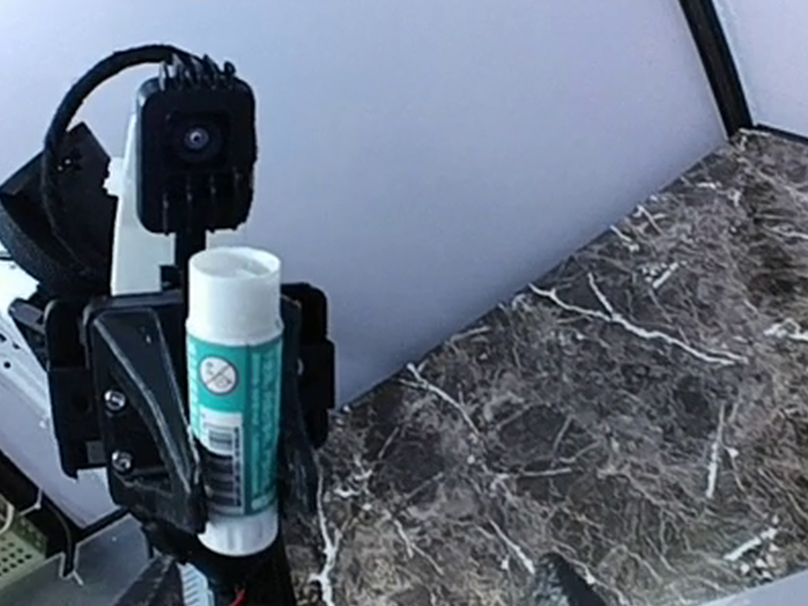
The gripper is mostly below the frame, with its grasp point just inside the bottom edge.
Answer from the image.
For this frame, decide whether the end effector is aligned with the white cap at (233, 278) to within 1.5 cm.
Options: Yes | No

No

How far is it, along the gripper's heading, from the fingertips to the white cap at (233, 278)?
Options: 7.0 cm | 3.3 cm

7.0 cm

